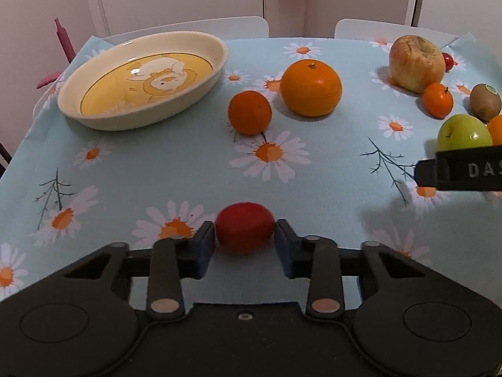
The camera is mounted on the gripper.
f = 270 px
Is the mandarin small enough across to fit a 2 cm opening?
No.

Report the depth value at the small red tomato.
14.6 cm, roughly.

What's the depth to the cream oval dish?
Around 20.9 cm.

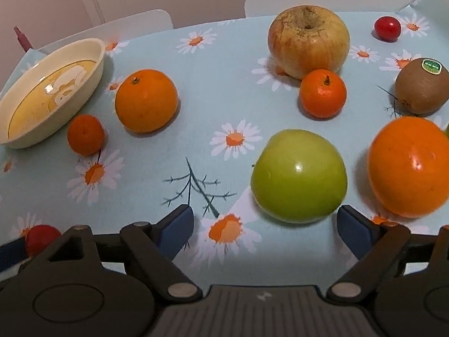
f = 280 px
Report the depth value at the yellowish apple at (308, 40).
21.3 cm, roughly.

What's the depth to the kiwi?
Around 19.7 cm.

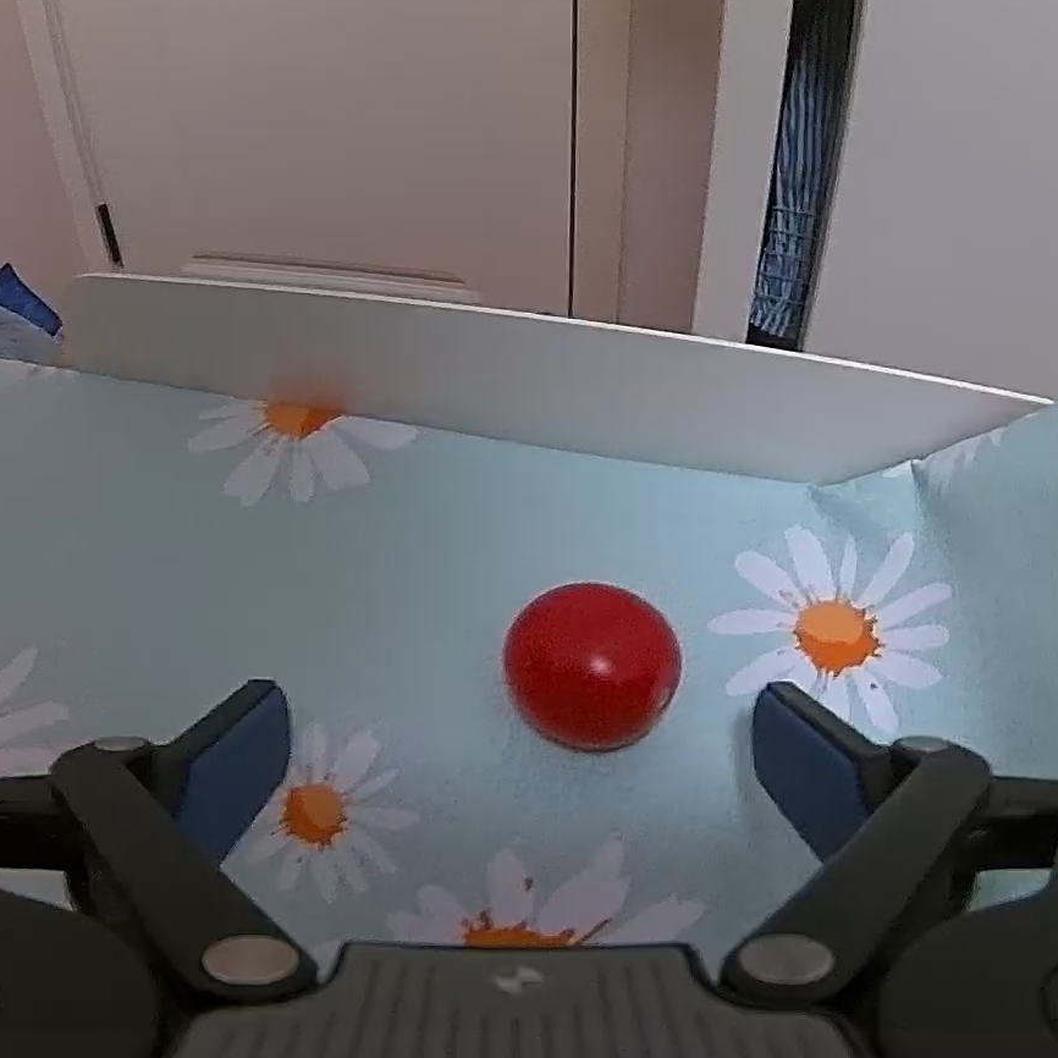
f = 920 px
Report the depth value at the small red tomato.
16.2 cm, roughly.

